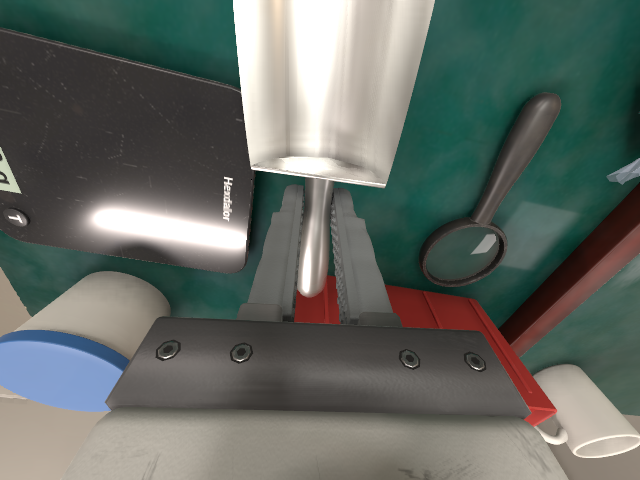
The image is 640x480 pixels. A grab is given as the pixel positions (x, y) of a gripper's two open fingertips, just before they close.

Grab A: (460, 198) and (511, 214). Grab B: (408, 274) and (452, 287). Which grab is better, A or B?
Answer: A

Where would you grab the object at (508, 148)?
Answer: [[463, 200], [513, 219]]

